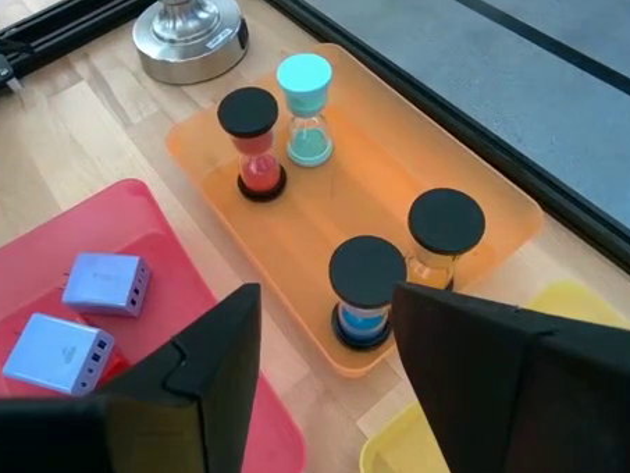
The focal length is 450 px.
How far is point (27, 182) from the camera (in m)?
0.46
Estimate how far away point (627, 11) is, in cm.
170.5
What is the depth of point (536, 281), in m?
0.36
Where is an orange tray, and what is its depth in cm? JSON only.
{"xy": [487, 187], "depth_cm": 40.1}
